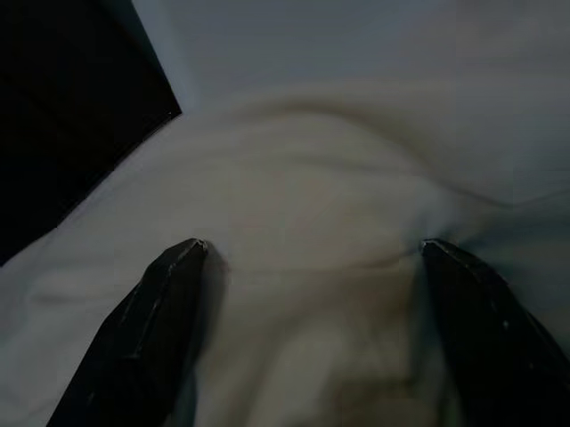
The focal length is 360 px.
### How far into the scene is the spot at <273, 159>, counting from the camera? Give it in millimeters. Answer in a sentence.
In camera coordinates, the spot at <273, 159> has a depth of 122 millimeters.

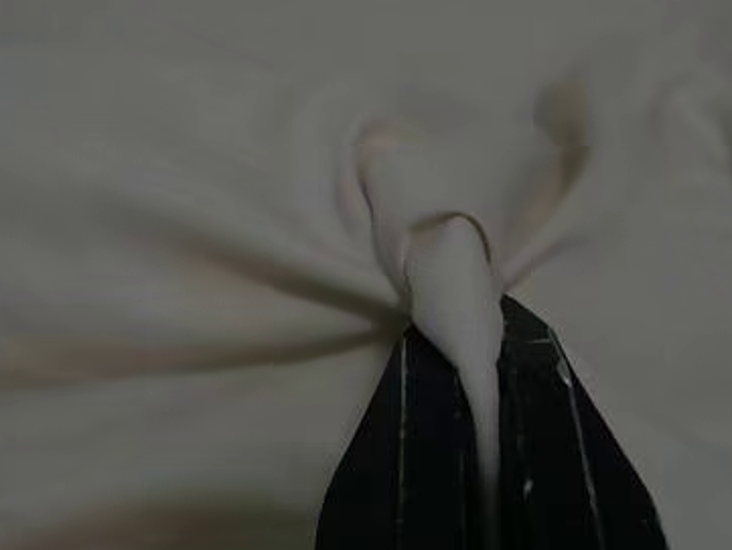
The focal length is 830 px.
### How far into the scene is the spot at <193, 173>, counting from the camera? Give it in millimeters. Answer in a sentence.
In camera coordinates, the spot at <193, 173> has a depth of 120 millimeters.

